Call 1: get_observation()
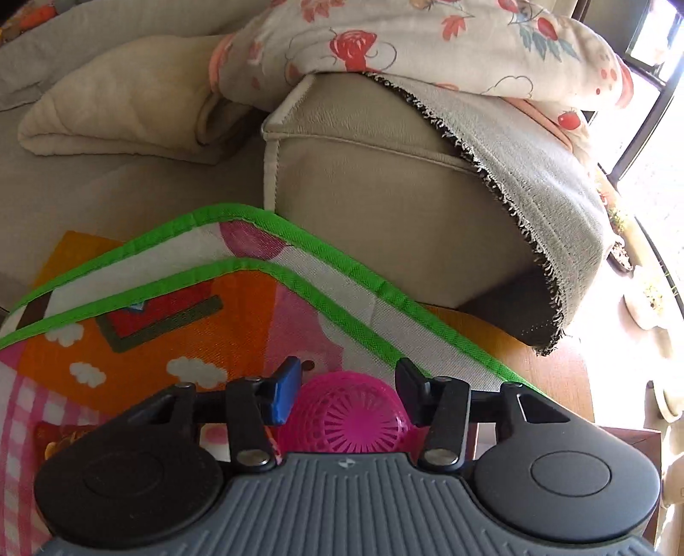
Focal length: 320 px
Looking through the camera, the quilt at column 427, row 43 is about 16.0 centimetres away.
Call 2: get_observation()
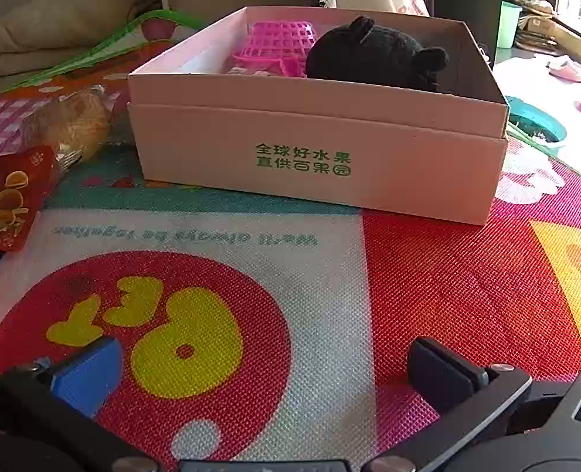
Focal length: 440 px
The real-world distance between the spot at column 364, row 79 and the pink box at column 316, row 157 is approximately 8.3 centimetres.
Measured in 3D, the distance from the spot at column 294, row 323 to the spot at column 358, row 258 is 4.8 centimetres.
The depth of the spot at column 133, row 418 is 13.6 centimetres.
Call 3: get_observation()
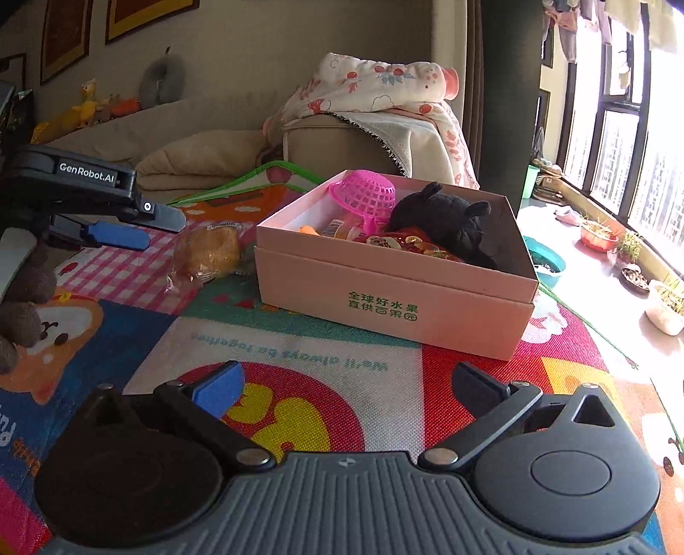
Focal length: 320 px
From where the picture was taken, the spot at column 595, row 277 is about 139.8 centimetres away.
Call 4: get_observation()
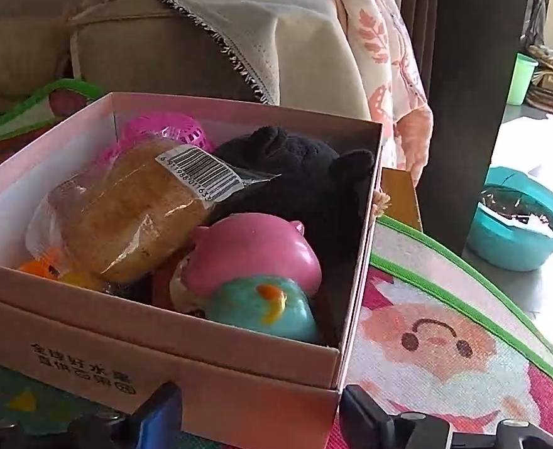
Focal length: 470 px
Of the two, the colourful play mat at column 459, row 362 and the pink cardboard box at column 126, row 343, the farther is the colourful play mat.
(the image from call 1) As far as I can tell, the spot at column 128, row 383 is 15.8 centimetres from the camera.
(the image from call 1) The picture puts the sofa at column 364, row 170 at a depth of 16.1 centimetres.
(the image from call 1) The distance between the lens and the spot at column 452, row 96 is 17.3 centimetres.
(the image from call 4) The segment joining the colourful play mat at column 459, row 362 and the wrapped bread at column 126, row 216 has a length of 17.4 centimetres.
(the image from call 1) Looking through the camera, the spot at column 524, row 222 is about 14.2 centimetres away.
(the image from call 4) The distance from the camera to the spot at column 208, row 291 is 17.0 centimetres.
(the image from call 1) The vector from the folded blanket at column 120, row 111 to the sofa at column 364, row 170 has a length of 36.4 centimetres.
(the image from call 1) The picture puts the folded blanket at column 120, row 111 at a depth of 28.4 centimetres.
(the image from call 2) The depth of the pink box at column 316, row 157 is 21.3 centimetres.
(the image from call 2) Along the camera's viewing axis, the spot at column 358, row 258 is 19.9 centimetres out.
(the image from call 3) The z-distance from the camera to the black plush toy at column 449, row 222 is 26.1 centimetres.
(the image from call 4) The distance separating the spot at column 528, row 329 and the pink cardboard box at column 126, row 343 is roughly 25.2 centimetres.
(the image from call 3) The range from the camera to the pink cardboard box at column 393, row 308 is 21.1 centimetres.
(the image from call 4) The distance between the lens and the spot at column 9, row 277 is 13.8 centimetres.
